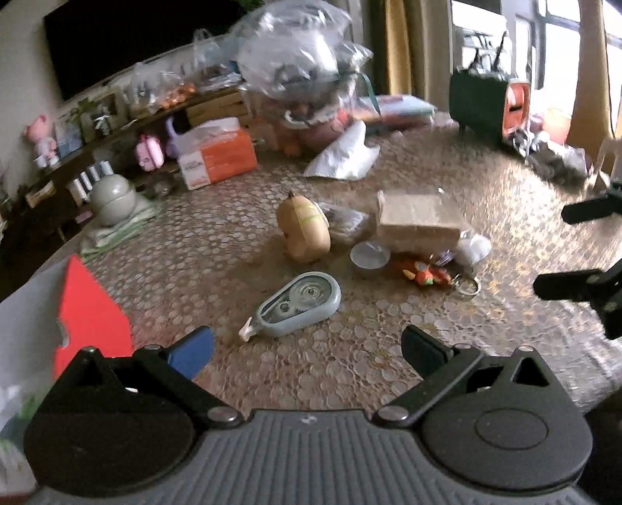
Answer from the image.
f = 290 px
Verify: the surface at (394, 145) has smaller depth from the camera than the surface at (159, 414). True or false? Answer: false
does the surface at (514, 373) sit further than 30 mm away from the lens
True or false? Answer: true
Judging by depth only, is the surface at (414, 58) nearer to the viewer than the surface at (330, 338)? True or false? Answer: false
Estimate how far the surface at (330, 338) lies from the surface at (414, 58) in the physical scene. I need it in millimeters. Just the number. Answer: 1725
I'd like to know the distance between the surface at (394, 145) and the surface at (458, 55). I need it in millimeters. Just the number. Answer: 1395
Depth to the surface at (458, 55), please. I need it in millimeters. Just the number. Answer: 1219
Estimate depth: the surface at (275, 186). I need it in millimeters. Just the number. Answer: 444
